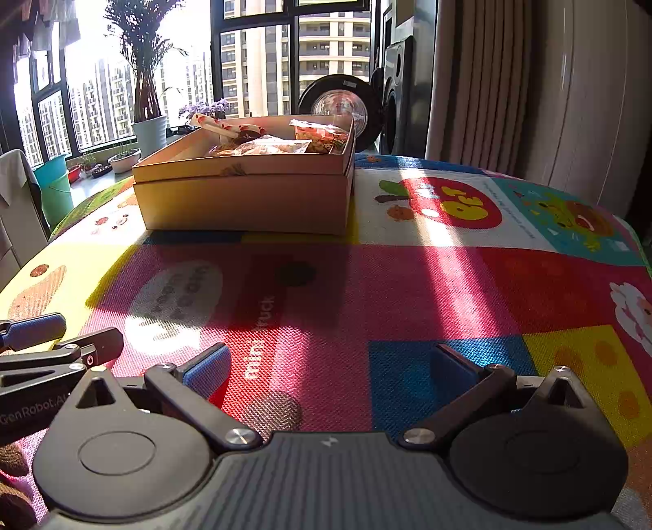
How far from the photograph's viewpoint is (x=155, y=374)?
7.7 centimetres

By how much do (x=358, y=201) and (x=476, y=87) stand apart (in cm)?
64.3

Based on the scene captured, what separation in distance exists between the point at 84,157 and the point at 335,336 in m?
3.719

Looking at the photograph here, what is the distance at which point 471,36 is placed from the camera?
53.9 cm

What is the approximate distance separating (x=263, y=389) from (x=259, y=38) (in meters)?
2.764

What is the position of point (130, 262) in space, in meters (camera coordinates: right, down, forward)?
(-0.174, -0.011, 0.220)

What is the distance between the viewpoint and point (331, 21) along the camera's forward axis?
1836 millimetres

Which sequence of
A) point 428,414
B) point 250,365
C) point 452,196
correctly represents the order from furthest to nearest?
point 452,196 → point 250,365 → point 428,414

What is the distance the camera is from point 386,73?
133.9 cm

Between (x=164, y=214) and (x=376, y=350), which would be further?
(x=164, y=214)

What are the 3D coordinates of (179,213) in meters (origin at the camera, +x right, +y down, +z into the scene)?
(-0.139, -0.056, 0.247)

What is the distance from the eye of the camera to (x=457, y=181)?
1.166ft

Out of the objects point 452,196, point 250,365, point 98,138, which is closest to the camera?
point 250,365

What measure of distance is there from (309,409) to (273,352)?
0.130 feet

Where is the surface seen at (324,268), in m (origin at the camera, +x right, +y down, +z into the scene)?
(-0.006, -0.005, 0.216)

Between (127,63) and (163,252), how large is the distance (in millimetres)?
3100

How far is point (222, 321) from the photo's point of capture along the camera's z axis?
0.574 ft

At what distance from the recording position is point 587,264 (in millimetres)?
226

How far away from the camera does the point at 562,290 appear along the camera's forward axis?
7.72 inches

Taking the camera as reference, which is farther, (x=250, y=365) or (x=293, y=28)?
(x=293, y=28)

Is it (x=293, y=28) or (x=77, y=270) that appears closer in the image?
(x=77, y=270)

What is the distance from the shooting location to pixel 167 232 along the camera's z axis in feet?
0.846

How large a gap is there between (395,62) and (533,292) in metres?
1.327
